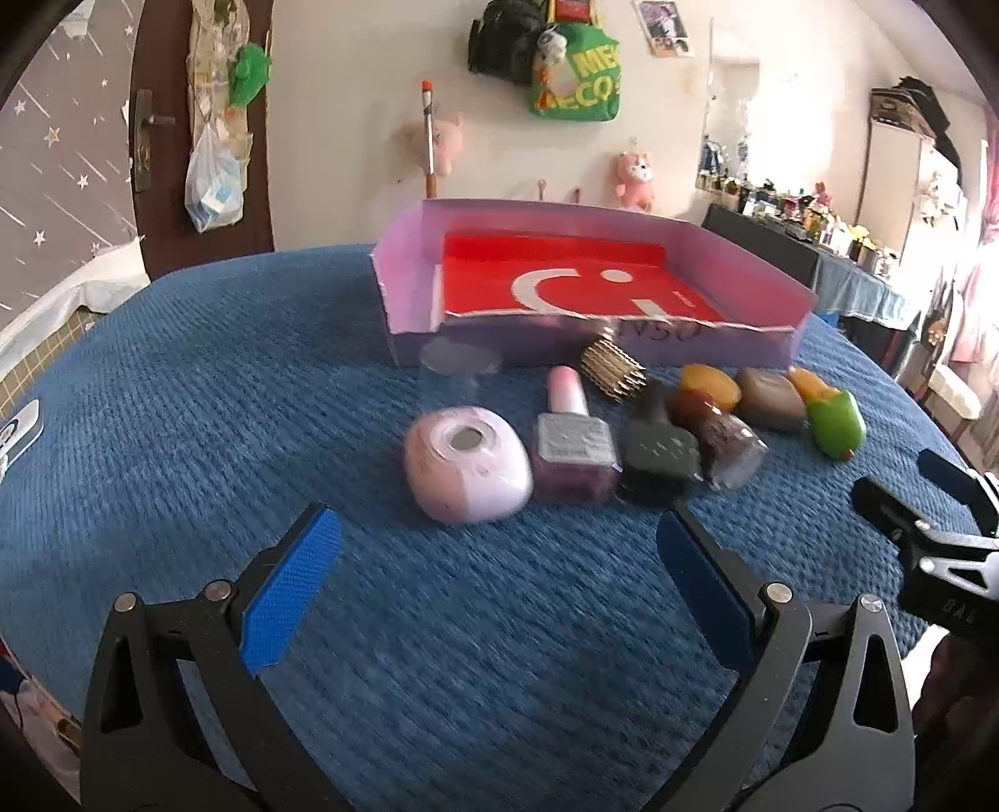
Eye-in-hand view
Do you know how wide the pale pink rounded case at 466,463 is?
4.5 cm
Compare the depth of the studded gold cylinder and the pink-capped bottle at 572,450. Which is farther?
the studded gold cylinder
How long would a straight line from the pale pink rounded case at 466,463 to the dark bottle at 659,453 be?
7.8 cm
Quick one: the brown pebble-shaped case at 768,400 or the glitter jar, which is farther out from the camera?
the brown pebble-shaped case
